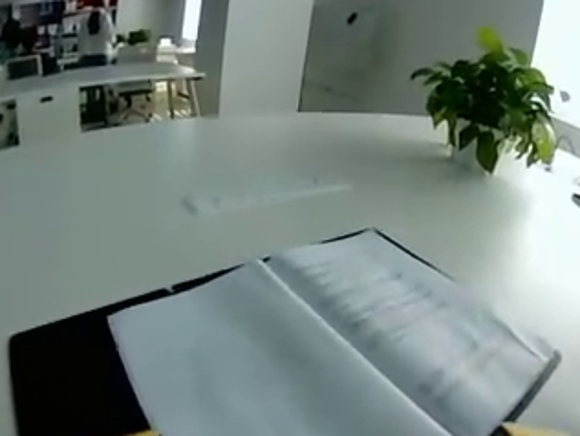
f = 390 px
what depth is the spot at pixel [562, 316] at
about 39.3 centimetres

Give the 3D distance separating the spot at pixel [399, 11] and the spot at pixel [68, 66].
about 364.4 centimetres

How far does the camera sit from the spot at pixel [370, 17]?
about 301.2 centimetres

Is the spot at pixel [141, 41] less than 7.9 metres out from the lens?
yes

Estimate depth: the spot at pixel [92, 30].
about 365.6 centimetres

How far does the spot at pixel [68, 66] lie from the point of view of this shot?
about 379.2 centimetres

